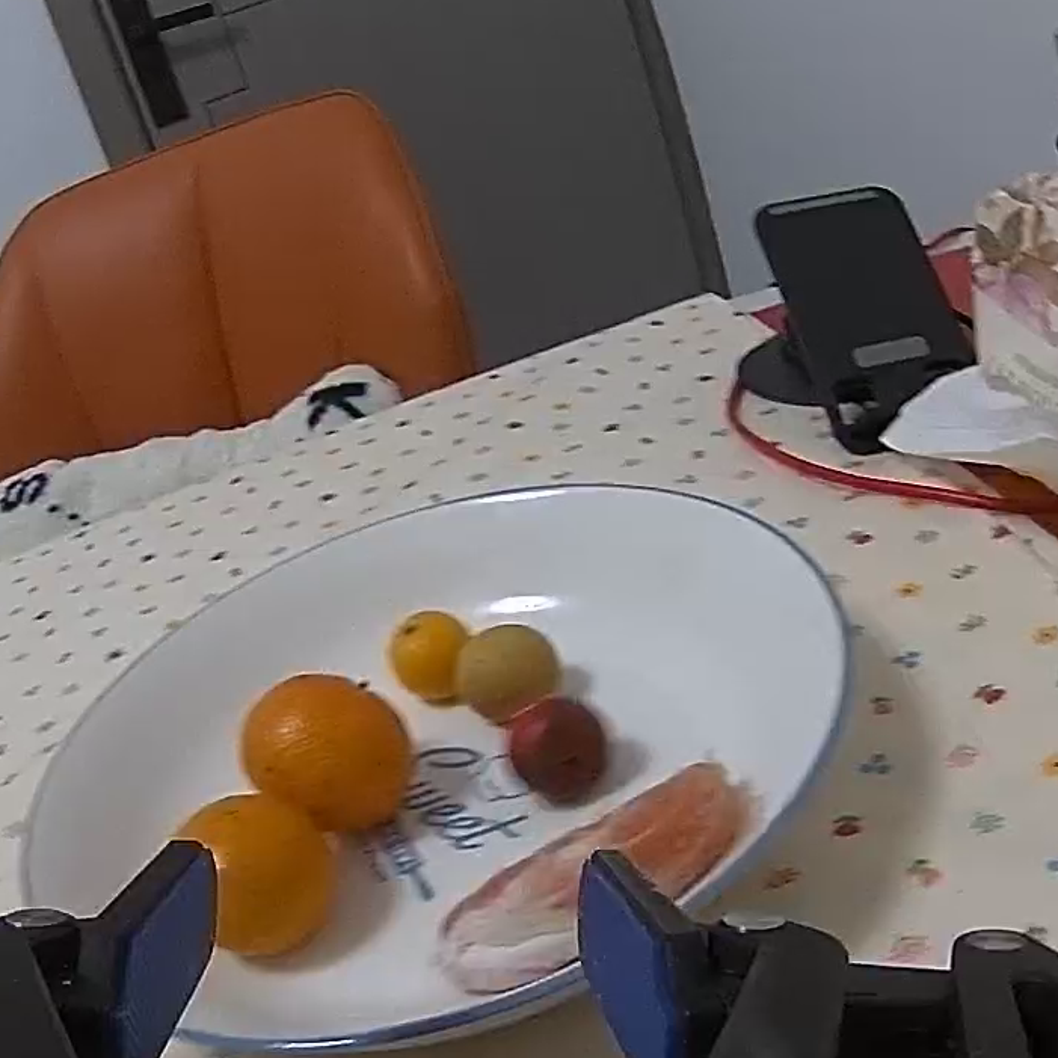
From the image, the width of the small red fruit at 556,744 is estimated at one inch.
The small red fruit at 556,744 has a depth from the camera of ten inches.
